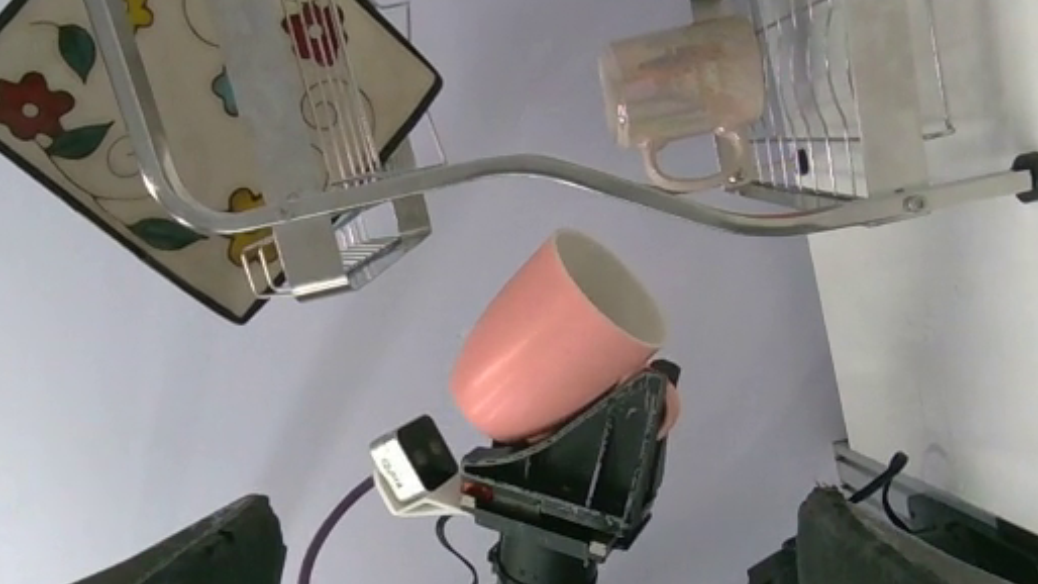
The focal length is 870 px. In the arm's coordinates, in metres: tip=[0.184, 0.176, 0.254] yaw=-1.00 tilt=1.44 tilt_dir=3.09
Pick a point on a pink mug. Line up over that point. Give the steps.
Pink mug: at (566, 338)
Where the gripper would land: right of the picture
Gap right in the picture ≈ 0.024 m, after correcting for the viewing angle (in raw pixels, the point is left of the landing spot)
Gap up in the picture ≈ -0.288 m
Picture right, in the arm's axes = (cos(yaw), sin(yaw)) = (cos(-1.00), sin(-1.00)) = (0.540, -0.841)
Picture up, in the arm's axes = (-sin(yaw), cos(yaw)) = (0.841, 0.540)
Move = gap right × picture right + gap up × picture up = 0.024 × (0.540, -0.841) + (-0.288) × (0.841, 0.540) = (-0.229, -0.176) m
New position = tip + move = (0.184, 0.176) + (-0.229, -0.176) = (-0.045, 0.000) m
Length of the move = √((-0.229)² + (-0.176)²) = 0.289 m
Lined up before moving (within 0.02 m)? 0.289 ≥ 0.02, so no
